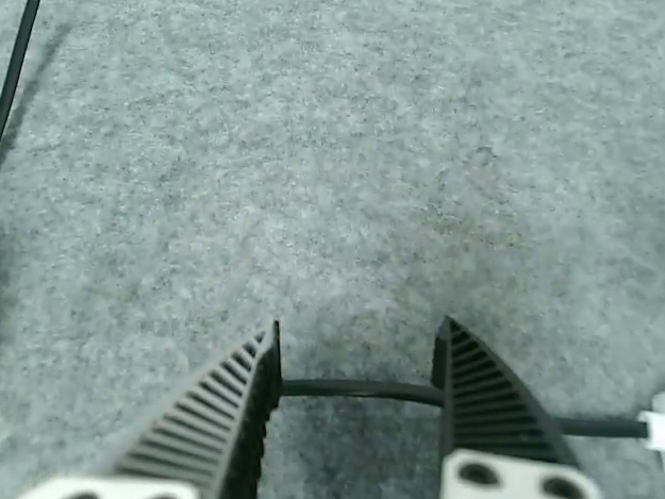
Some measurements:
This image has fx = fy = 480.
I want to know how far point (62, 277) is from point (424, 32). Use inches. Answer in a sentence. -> The Euclidean distance from point (62, 277) to point (424, 32) measures 7.7 inches.
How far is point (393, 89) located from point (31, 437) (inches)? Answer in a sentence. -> The Euclidean distance from point (393, 89) to point (31, 437) measures 7.6 inches.
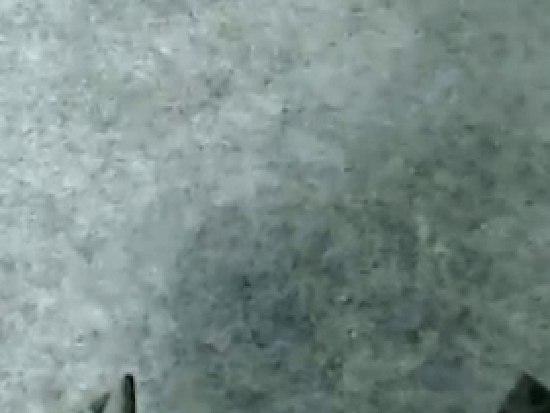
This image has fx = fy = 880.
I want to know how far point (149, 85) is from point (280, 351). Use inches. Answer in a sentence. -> The Euclidean distance from point (149, 85) to point (280, 351) measures 2.1 inches.
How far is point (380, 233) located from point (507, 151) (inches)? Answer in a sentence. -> The Euclidean distance from point (380, 233) to point (507, 151) measures 1.0 inches.
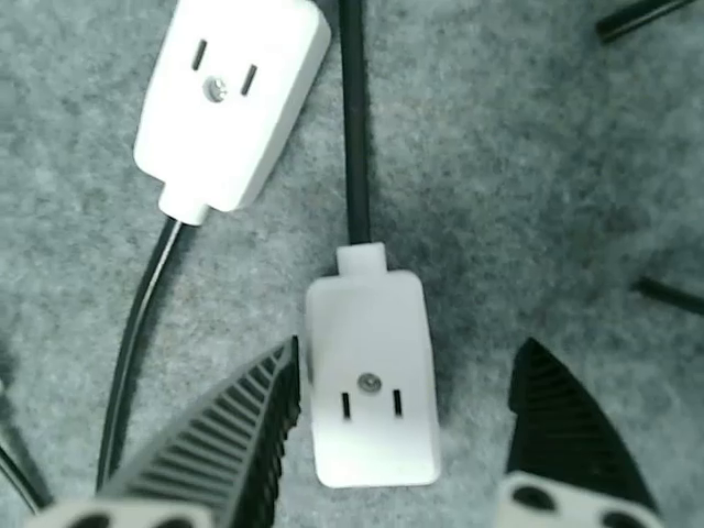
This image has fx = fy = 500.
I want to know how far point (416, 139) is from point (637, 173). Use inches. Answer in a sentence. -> The Euclidean distance from point (416, 139) to point (637, 173) measures 2.1 inches.
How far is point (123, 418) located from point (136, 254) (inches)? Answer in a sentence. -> The Euclidean distance from point (123, 418) to point (136, 254) measures 1.9 inches.
